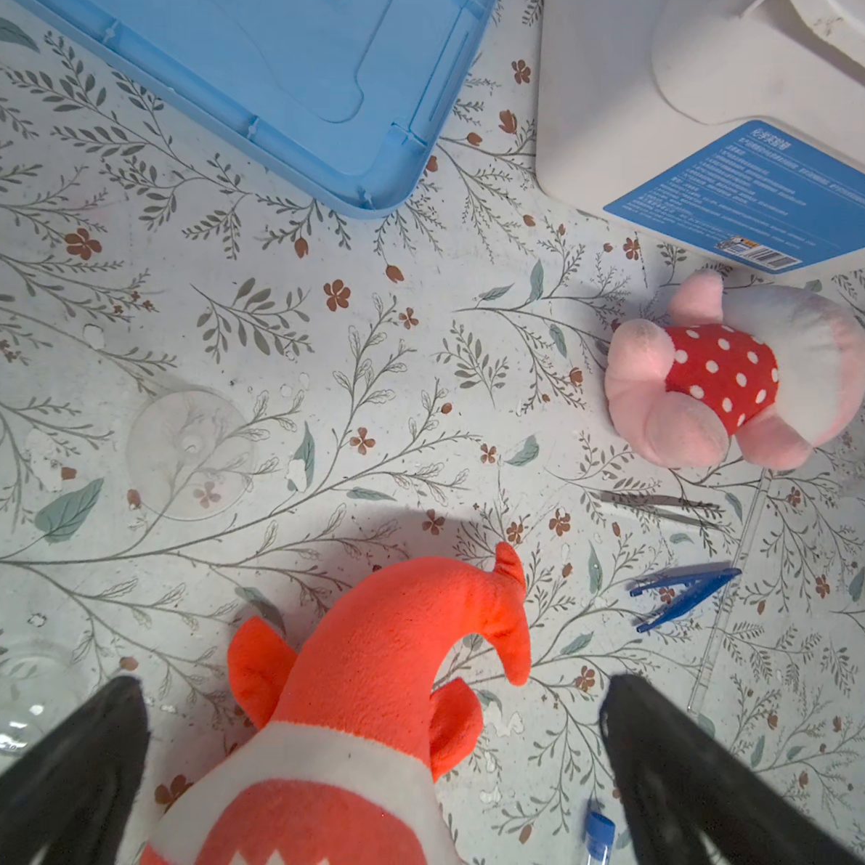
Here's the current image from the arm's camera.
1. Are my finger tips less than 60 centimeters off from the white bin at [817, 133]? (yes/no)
Yes.
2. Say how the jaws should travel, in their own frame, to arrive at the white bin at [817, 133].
The fingertips will meet the white bin at [817, 133] after a gripper-frame move of 22.2 centimeters to the right, 10.0 centimeters up and 21.6 centimeters forward.
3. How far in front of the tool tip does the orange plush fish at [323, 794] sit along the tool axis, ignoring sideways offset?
Close to 4.2 centimeters.
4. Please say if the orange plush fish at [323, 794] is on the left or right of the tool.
From what I can see, left.
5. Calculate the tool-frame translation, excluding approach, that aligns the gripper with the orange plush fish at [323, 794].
Move the gripper 2.0 centimeters to the left and 10.6 centimeters down.
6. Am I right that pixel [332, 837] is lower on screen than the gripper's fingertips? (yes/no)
Yes.
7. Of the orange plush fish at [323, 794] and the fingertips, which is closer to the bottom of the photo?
The orange plush fish at [323, 794] is nearer the bottom of the photo than the fingertips.
